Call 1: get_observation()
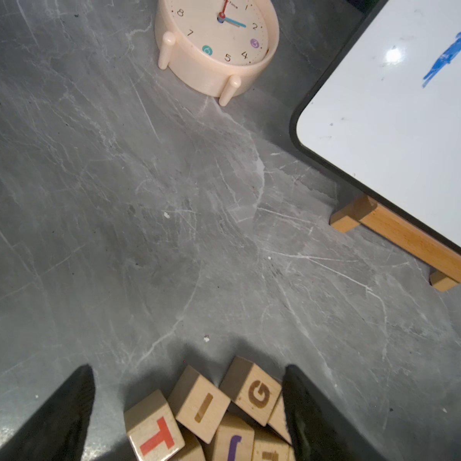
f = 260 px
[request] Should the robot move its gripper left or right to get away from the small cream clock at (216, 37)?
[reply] Left.
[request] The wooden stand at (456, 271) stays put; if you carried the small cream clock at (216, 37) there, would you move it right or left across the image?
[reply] Right.
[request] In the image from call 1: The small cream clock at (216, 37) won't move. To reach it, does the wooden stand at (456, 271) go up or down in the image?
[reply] Up.
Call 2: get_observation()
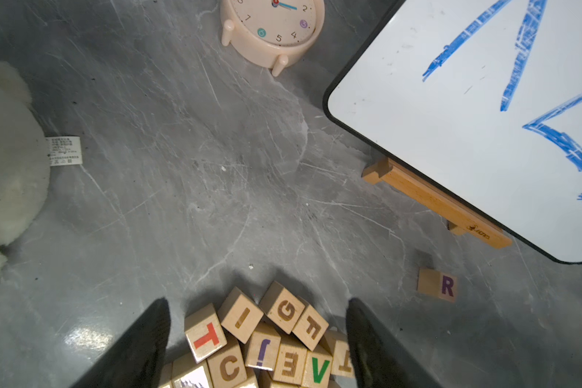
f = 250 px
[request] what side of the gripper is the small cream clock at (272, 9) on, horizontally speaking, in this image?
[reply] Right.
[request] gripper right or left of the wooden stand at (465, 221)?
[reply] Left.
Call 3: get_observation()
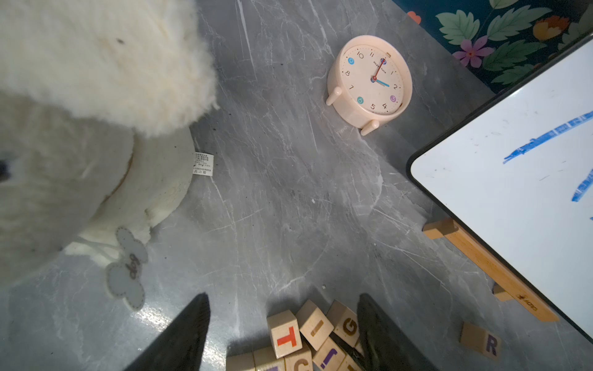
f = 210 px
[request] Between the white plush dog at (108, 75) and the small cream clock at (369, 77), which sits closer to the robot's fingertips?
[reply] The white plush dog.
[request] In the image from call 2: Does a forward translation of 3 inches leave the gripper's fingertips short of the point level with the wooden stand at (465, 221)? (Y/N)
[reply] Y.
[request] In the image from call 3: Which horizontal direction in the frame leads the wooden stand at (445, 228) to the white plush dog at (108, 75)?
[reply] Left.
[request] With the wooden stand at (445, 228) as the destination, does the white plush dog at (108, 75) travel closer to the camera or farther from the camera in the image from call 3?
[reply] Farther.
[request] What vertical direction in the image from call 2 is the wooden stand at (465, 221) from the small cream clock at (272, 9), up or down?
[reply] Down.
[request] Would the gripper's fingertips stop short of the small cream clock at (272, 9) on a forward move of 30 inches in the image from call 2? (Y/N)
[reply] N.
